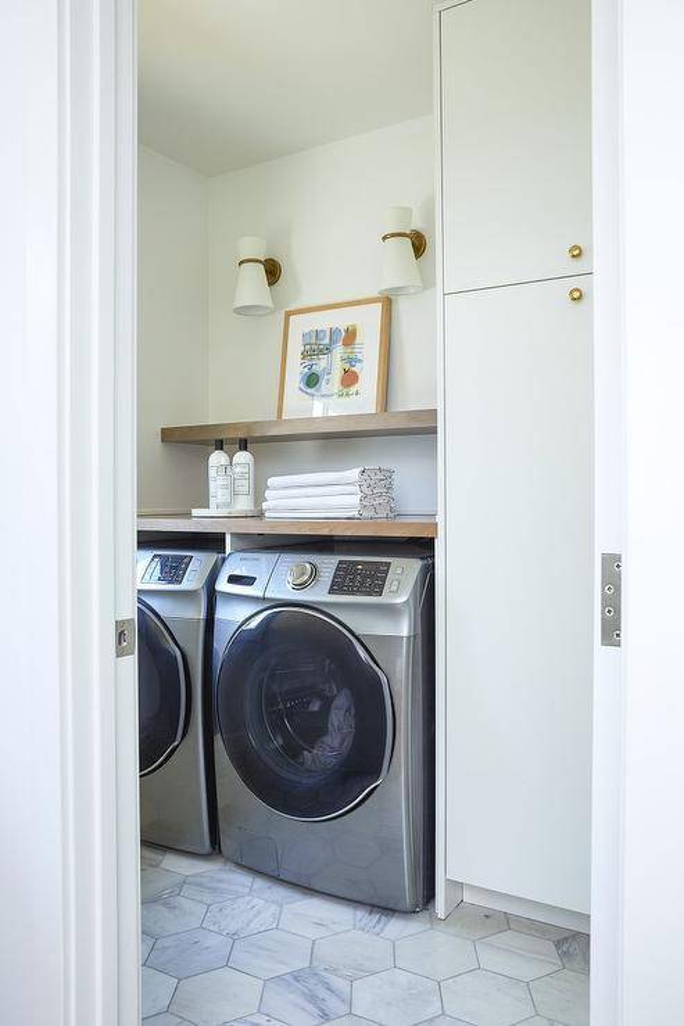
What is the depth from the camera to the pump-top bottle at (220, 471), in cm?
251.0
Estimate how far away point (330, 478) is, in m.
2.217
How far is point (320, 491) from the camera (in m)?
2.211
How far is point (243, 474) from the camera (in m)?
2.535
